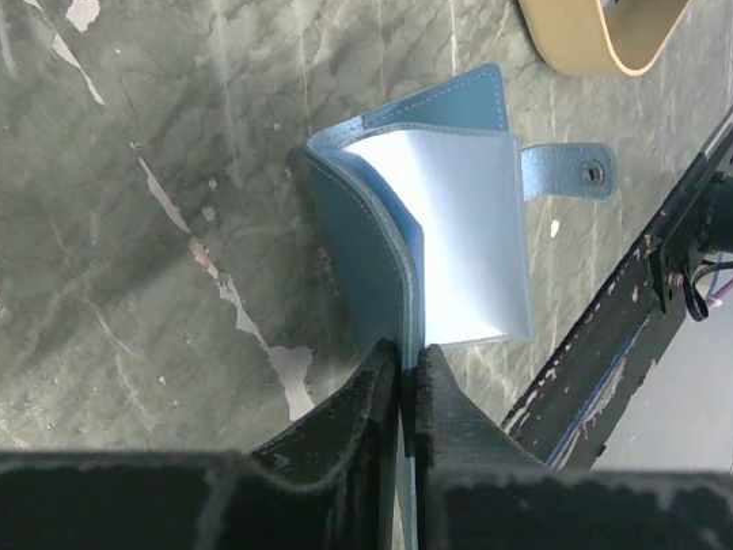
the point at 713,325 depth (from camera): 558 millimeters
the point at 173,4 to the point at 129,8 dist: 12 millimeters
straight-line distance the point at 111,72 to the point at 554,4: 187 millimeters
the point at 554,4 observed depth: 251 millimeters
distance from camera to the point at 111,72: 160 millimeters
